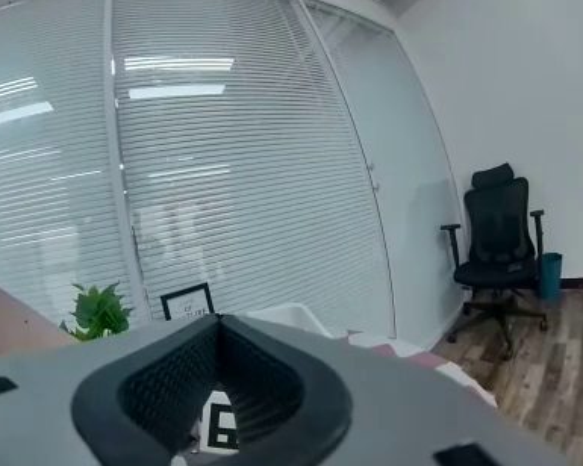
The camera sees the surface at <415, 285> at a depth of 1366 mm.
The surface at <392, 201> has a depth from the camera of 1264 mm.
The photo places the surface at <197, 283> at a depth of 698 mm.
The additional distance from the camera to the surface at <124, 15>, beyond the surface at <53, 168>, is 86 mm.
The surface at <353, 309> sits 1069 mm from the camera.
The vector from the surface at <53, 168> to the surface at <383, 236> has a length of 1441 mm.
